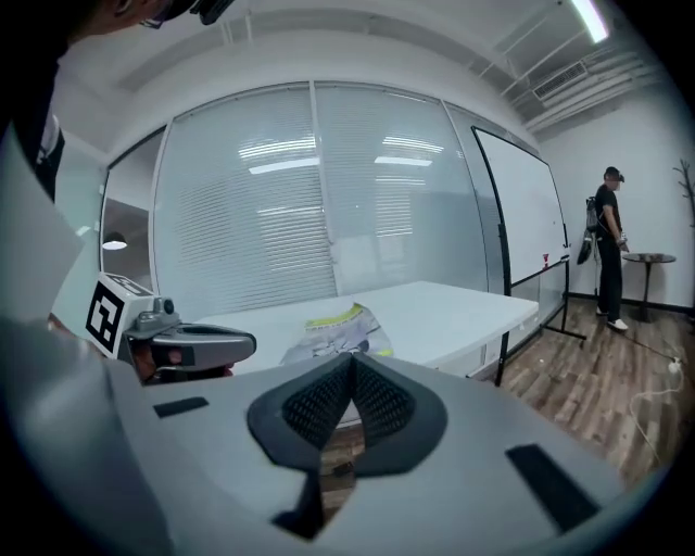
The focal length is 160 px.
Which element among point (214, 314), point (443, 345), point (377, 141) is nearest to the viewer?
point (443, 345)

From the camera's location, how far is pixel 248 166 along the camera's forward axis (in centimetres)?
71.9

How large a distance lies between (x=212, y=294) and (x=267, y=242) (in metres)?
0.420

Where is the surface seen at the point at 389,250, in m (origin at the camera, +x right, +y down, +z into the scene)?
(0.202, -0.128, 0.860)

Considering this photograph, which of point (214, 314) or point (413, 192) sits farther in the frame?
point (413, 192)

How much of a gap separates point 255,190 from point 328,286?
638 millimetres

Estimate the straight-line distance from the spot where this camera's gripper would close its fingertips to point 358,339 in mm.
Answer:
189

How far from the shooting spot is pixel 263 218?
75.0cm

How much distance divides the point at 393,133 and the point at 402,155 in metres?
0.186

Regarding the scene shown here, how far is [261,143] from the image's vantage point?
2.367 ft

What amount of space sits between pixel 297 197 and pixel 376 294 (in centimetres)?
62.8

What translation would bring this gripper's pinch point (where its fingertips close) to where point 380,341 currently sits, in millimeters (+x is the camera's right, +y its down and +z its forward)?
(55, 59, 151)

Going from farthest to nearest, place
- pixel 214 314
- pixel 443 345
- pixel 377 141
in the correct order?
1. pixel 377 141
2. pixel 214 314
3. pixel 443 345

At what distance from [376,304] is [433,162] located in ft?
3.350

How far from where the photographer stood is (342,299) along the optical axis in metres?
0.743

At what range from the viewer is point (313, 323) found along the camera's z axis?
1.375 feet

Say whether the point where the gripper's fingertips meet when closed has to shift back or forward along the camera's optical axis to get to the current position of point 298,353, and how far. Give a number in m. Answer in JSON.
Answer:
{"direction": "forward", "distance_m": 0.162}

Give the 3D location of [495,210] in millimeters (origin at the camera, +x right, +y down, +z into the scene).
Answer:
(1144, -509, 1002)

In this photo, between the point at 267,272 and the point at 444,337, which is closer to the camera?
the point at 444,337

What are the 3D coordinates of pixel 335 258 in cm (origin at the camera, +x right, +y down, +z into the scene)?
(-8.3, -7.5, 80.7)

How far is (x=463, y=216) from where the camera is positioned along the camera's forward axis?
3.100 feet

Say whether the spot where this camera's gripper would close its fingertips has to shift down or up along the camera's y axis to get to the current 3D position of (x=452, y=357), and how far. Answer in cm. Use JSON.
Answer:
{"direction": "down", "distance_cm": 8.5}

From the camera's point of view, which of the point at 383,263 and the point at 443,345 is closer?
the point at 443,345

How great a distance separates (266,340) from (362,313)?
26.0 cm

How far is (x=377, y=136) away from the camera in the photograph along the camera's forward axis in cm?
82.9

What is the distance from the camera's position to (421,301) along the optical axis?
1.697ft

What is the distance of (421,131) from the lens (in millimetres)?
880
